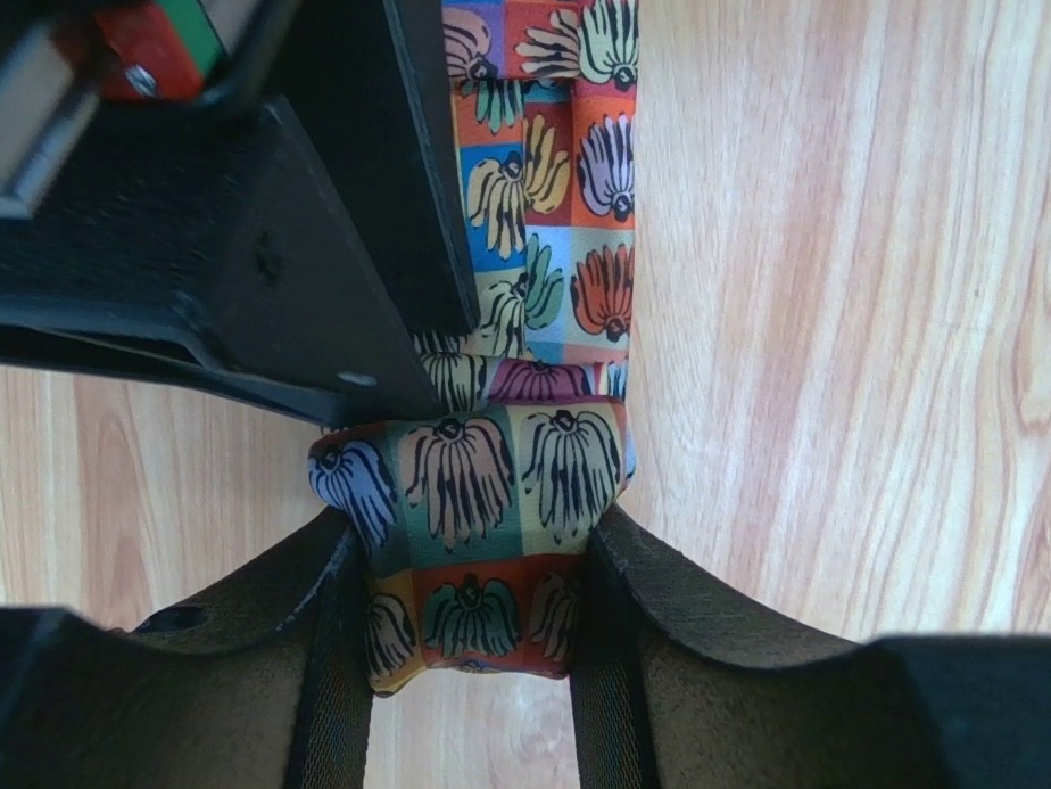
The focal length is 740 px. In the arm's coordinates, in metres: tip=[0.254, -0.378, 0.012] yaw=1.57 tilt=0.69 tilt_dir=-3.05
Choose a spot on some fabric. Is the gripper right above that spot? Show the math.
Fabric: at (473, 491)
Where the gripper would land: (477, 480)
Error right in the picture ≈ 0.003 m
Error up in the picture ≈ 0.010 m
Picture right, in the arm's axes = (cos(yaw), sin(yaw)) = (cos(1.57), sin(1.57)) = (0.001, 1.000)
Picture up, in the arm's axes = (-sin(yaw), cos(yaw)) = (-1.000, 0.001)
Move = error right * picture right + error up * picture up = 0.003 * (0.001, 1.000) + 0.010 * (-1.000, 0.001) = (-0.010, 0.003) m
Target = tip + move = (0.254, -0.378) + (-0.010, 0.003) = (0.244, -0.375) m
Distance to move = sqrt((-0.010)^2 + 0.003^2) = 0.010 m
Lined up (within 0.02 m)? 0.010 < 0.02, so yes
